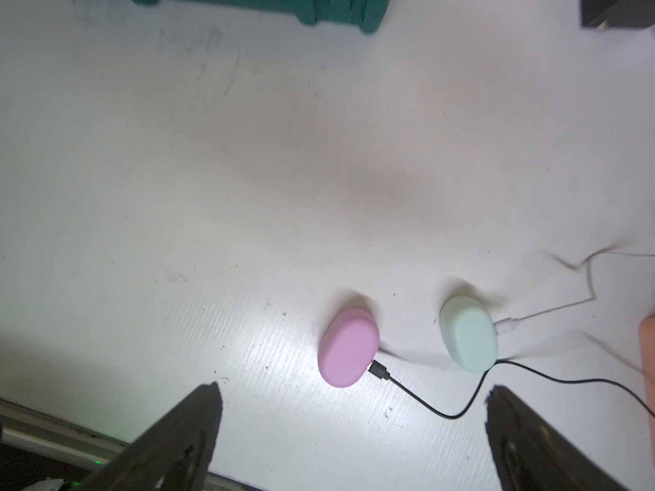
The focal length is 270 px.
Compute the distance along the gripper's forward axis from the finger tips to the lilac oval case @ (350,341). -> Around 10.4 centimeters.
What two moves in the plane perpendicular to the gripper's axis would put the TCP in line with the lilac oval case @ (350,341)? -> Left: 0.2 centimeters; down: 7.9 centimeters.
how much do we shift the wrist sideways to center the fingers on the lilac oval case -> Left: 0.2 centimeters.
